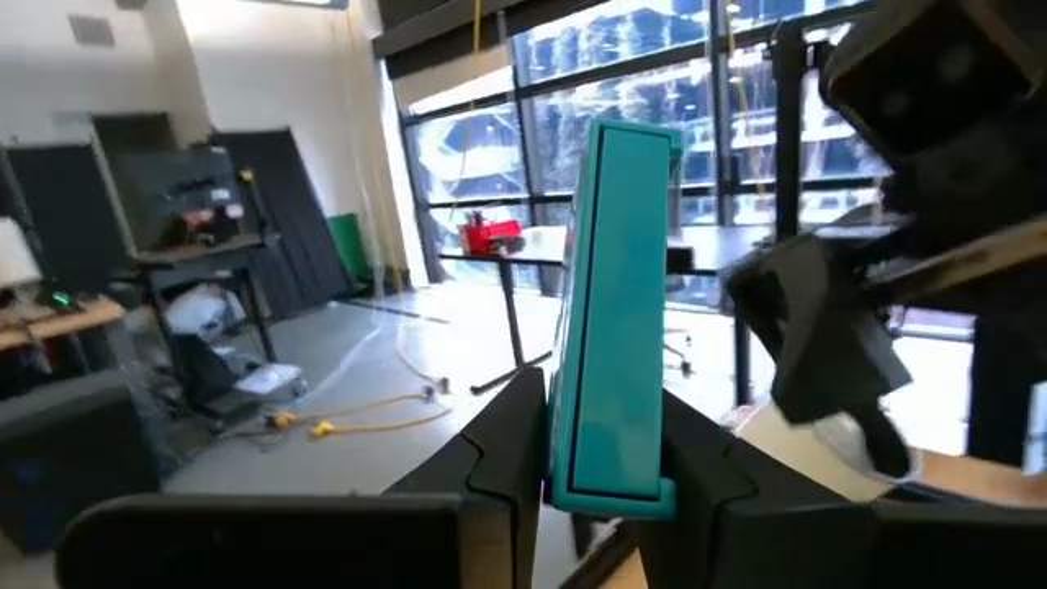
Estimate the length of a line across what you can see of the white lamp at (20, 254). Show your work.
Physical size ≈ 23.8 cm
Edge pixels: (20, 228), (20, 285)
Size in pixels = 285 − 228 = 57 px
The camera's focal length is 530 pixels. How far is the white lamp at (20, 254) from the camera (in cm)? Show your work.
Depth = focal length × physical size ÷ size in pixels = 530 × 23.8 ÷ 57 = 221.3 cm
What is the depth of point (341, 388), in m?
3.264
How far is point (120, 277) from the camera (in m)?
2.848
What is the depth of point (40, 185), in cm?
334.4
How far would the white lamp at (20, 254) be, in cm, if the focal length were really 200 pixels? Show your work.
Depth = focal length × physical size ÷ size in pixels = 200 × 23.8 ÷ 57 = 83.5 cm
